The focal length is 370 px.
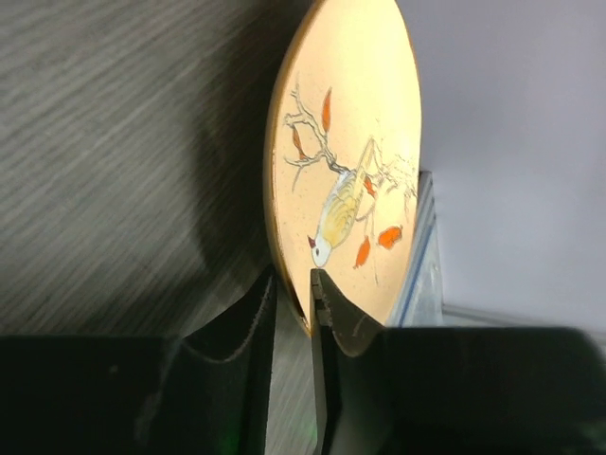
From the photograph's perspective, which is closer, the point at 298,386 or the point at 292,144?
the point at 292,144

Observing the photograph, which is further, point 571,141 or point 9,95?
point 571,141

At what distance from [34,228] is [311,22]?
10.6cm

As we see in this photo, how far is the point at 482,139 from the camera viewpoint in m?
0.400

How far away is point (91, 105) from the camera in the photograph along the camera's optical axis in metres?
0.094

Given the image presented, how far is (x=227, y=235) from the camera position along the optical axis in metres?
0.144

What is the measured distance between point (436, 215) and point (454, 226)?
28 mm

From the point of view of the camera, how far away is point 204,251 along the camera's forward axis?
0.134 meters

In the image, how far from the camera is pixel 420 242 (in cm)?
43.2

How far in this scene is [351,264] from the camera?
0.232m

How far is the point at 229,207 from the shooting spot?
0.144m

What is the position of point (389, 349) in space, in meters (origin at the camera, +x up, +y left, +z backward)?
(-0.011, -0.008, -0.036)

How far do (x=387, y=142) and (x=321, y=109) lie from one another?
9.1 cm

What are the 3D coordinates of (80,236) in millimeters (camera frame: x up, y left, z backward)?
(-2, 57, -95)

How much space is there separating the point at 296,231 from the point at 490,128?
0.314m

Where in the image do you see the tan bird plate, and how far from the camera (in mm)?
(350, 142), 214 mm

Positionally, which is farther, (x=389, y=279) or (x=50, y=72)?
(x=389, y=279)

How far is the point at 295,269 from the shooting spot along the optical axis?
161mm
